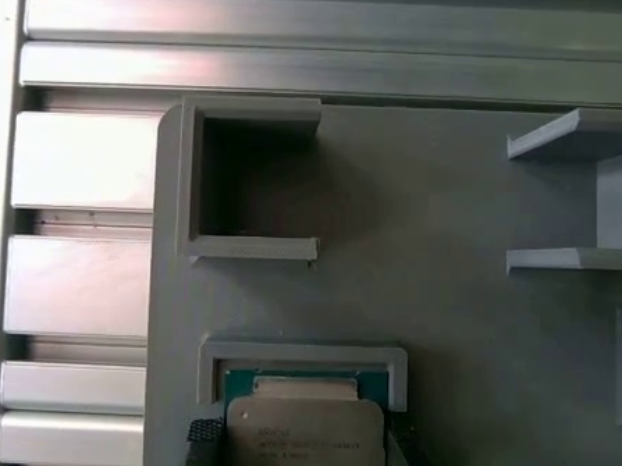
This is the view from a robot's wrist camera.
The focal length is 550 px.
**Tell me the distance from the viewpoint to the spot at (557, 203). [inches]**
I'd estimate 7 in.

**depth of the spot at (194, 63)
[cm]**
Maybe 17 cm.

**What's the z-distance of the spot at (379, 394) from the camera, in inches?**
Depth: 6 in.

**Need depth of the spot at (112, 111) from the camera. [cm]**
It's about 17 cm away.

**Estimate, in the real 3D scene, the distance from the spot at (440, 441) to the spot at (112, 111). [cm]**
Best guess: 14 cm.

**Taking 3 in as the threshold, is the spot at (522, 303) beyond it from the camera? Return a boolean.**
True

